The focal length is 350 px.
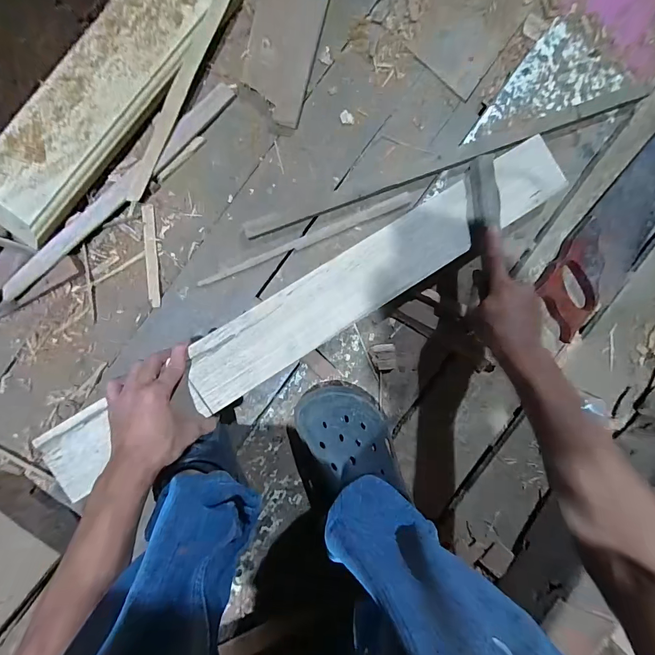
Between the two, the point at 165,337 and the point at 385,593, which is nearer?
the point at 385,593

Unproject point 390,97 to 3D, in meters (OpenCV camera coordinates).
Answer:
(0.089, -0.328, 0.495)

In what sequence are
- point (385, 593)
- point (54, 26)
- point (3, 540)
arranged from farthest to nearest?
point (3, 540), point (54, 26), point (385, 593)

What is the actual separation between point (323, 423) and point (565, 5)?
2.283ft

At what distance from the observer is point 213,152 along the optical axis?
48.3 cm

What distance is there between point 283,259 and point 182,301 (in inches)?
6.06

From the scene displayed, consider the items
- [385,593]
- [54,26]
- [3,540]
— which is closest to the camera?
[385,593]

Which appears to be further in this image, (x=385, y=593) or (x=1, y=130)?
(x=1, y=130)

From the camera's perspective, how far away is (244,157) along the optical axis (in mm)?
483

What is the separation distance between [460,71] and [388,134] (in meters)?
0.141

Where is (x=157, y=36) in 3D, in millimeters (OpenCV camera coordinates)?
(-213, -364, 435)

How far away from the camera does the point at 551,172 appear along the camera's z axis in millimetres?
474

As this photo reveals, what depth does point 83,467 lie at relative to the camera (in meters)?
0.394

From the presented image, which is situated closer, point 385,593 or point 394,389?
point 385,593

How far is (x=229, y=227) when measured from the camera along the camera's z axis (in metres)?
0.488

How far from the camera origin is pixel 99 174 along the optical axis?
45.8 centimetres

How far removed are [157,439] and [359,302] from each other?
27.2 centimetres

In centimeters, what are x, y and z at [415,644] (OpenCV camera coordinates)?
(4.5, 16.1, 17.6)

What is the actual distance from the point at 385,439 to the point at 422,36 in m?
0.570

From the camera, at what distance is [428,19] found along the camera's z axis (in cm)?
49.0

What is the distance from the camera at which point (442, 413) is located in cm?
53.3

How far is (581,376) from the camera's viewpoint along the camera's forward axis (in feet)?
1.779

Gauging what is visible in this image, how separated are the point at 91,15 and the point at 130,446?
51.8 cm
